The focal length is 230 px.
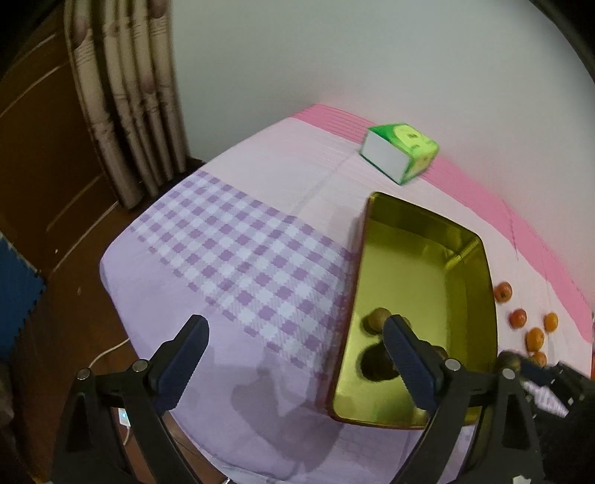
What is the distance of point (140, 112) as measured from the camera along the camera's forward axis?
61.9 cm

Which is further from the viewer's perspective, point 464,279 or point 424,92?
point 424,92

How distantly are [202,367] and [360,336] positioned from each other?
150mm

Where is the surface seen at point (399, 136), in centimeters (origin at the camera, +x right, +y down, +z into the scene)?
(17.2, -19.3, 31.7)

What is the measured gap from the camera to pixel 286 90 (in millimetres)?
528

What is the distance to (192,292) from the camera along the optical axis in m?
0.21

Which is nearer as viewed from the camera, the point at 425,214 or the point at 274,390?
the point at 274,390

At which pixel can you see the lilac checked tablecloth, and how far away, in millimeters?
(238, 261), 235 millimeters

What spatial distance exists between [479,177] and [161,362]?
63.3cm

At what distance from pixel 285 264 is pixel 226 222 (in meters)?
0.09

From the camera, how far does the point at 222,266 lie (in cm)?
23.0

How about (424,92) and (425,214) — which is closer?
(425,214)

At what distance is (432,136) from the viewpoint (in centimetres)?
41.6

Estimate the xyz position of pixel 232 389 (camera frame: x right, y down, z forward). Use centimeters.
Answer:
(-5.4, 11.7, 16.6)

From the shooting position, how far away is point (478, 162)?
378 millimetres

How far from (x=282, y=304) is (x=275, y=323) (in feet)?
0.07

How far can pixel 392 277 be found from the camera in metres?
0.24

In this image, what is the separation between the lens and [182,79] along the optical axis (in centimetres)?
64.2
